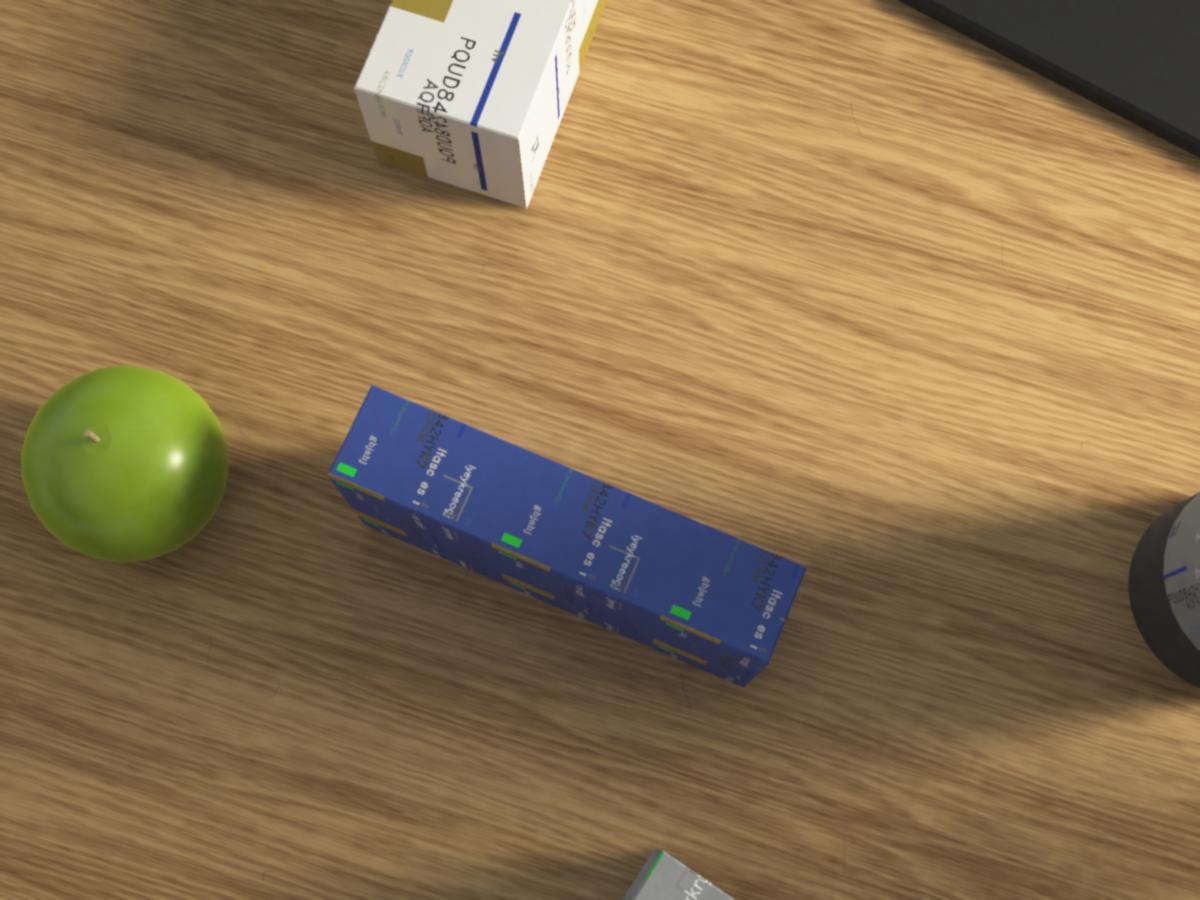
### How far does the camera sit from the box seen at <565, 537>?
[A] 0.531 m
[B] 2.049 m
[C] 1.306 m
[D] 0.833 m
[A]

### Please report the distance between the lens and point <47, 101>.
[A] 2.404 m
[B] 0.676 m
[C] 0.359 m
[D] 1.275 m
[B]

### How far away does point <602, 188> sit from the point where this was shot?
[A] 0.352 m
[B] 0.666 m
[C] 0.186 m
[B]

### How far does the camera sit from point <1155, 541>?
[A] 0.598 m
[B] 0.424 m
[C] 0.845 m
[A]

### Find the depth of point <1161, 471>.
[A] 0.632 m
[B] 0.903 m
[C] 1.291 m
[A]

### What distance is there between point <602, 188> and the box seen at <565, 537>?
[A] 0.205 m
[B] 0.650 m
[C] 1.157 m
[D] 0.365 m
[A]

